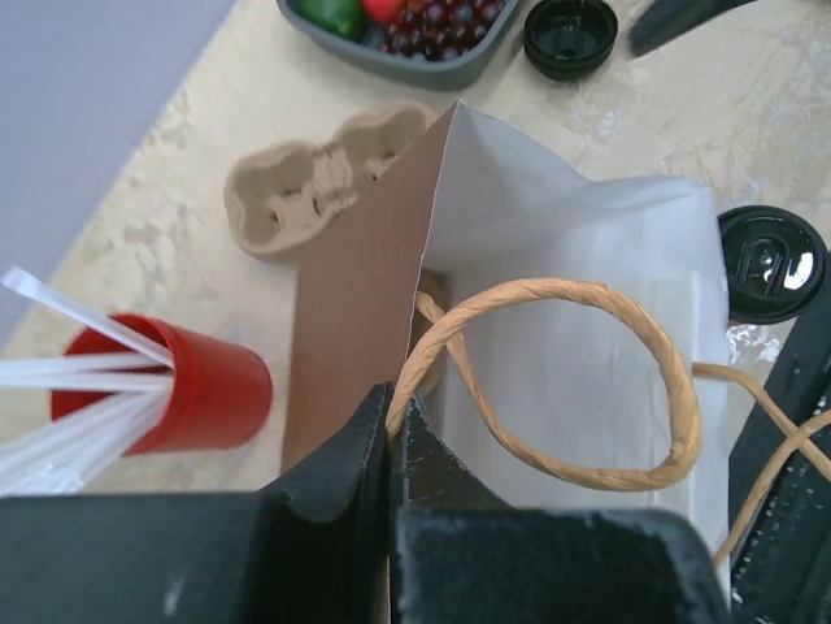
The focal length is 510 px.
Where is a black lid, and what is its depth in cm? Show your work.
Position in the image: (774, 252)
Opposite edges: (769, 207), (782, 320)
Size in pixels = sqrt((782 - 769)^2 + (320 - 207)^2) = 114 px
Physical size: about 8.2 cm
Depth = focal length * physical size / size in pixels = 510 * 8.2 / 114 = 36.7 cm
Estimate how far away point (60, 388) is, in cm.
36.9
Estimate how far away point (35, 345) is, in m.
0.564
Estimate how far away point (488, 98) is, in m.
0.530
